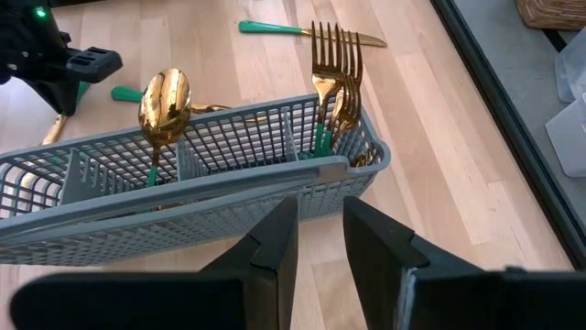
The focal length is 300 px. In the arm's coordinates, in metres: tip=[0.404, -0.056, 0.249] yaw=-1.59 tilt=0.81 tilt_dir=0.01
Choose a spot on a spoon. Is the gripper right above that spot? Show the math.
Spoon: pixel (163, 105)
Spot straight below the gripper: (310, 279)
Gap right in the image ≈ -0.126 m
Gap up in the image ≈ 0.129 m
Image right, in the arm's axes = (cos(yaw), sin(yaw)) = (cos(-1.59), sin(-1.59)) = (-0.019, -1.000)
Image up, in the arm's axes = (-sin(yaw), cos(yaw)) = (1.000, -0.019)
Move = gap right × image right + gap up × image up = -0.126 × (-0.019, -1.000) + 0.129 × (1.000, -0.019) = (0.131, 0.124) m
Target = tip + move = (0.404, -0.056) + (0.131, 0.124) = (0.535, 0.068) m
Distance to move = √(0.131² + 0.124²) = 0.180 m
Lined up (within 0.02 m)? 0.180 ≥ 0.02, so no
